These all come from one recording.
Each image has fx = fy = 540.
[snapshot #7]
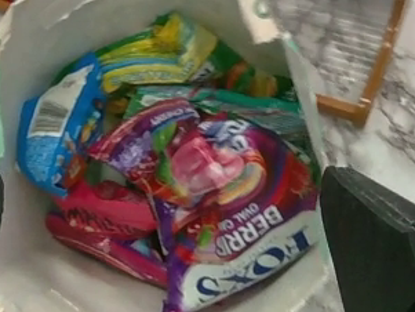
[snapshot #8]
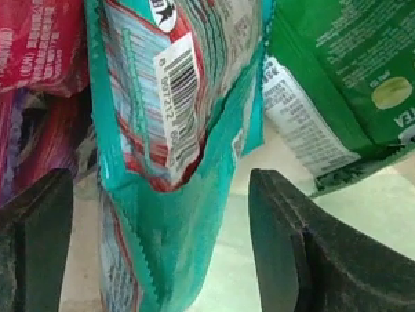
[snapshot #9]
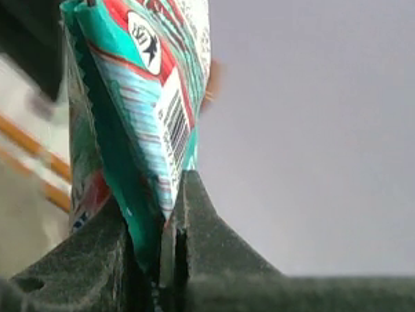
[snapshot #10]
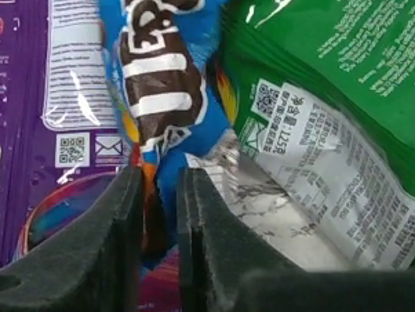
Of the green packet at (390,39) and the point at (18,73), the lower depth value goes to the green packet at (390,39).
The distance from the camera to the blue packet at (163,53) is 155 mm.
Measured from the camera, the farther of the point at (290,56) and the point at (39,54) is the point at (39,54).
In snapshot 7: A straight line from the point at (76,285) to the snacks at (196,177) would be 99 mm long.
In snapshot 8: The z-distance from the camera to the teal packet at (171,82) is 134 mm.
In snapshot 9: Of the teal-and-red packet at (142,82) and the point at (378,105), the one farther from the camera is the point at (378,105).
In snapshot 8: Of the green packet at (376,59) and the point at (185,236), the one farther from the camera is the green packet at (376,59).
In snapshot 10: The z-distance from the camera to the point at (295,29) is 167 mm.
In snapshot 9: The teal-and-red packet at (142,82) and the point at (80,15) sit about 17 mm from each other.
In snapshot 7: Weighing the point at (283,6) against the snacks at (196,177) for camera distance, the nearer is the snacks at (196,177).
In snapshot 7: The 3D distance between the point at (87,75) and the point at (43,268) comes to 125 mm.
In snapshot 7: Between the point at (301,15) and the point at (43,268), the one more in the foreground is the point at (43,268).
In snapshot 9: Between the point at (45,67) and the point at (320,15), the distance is 583 mm.
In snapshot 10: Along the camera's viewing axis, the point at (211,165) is 163 mm out.
